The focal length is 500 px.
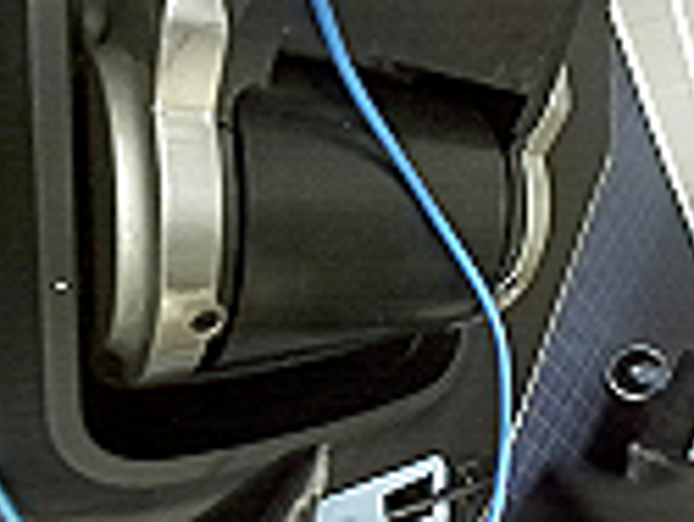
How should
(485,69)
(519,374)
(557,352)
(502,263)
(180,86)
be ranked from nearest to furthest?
(180,86), (485,69), (502,263), (519,374), (557,352)

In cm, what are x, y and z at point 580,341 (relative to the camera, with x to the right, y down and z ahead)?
(49.3, 17.0, 100.9)

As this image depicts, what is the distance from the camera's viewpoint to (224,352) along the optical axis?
16.3cm

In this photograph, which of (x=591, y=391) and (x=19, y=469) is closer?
(x=19, y=469)

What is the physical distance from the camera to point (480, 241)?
20.1cm

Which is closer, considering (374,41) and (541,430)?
(374,41)

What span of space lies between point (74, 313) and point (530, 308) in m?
0.304

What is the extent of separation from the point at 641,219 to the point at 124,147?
1.210 meters

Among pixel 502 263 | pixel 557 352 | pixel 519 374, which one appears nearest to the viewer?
pixel 502 263

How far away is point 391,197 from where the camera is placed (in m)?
0.170

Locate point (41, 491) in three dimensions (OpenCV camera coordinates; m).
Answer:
(-0.117, 0.089, 0.198)

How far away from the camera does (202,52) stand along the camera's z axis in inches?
5.10

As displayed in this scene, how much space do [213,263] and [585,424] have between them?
115.4 cm

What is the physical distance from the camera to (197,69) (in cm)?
13.2

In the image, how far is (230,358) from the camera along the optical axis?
0.168 meters

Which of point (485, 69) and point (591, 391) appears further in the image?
point (591, 391)

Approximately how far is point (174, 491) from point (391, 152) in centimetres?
17.7

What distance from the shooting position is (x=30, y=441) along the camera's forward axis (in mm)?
193

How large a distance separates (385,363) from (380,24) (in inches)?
8.07

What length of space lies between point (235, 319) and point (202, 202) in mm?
38

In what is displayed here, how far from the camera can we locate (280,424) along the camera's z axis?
238 millimetres

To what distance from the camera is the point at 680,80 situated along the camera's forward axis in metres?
0.949

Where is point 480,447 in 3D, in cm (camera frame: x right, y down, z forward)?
(9.5, 13.2, 34.4)
